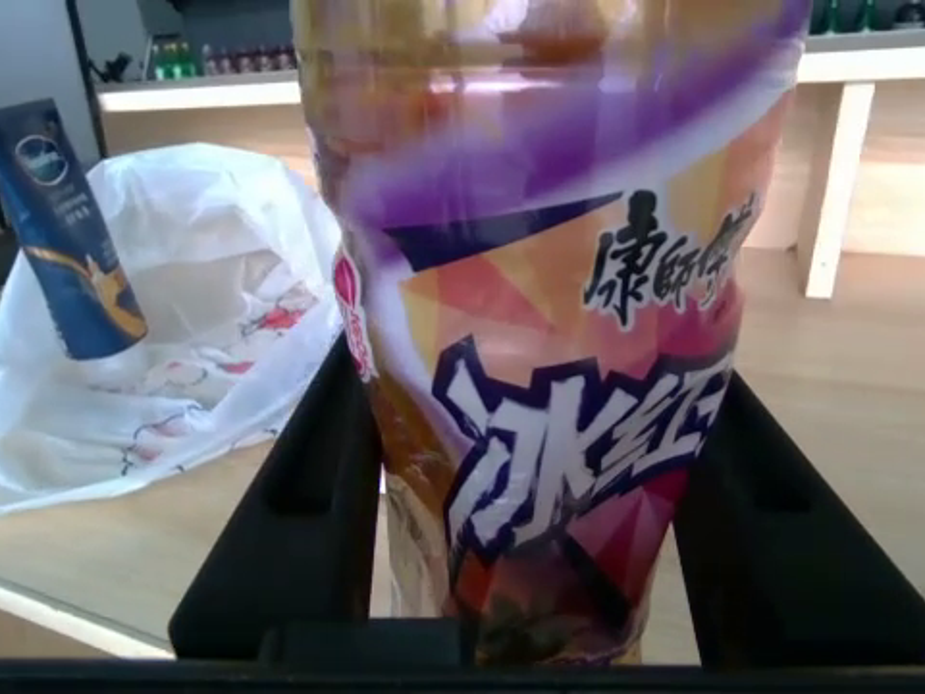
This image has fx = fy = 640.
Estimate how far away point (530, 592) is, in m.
0.091
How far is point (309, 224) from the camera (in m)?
0.505
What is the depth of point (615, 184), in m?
0.062
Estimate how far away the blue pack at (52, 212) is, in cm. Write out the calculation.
Actual span ≈ 16.7 cm
Edges: (8, 107), (113, 354)
Apparent span = sqrt((113 - 8)^2 + (354 - 107)^2) = 268 px
Distance = focal length * actual span / apparent span = 640 * 16.7 / 268 = 39.9 cm
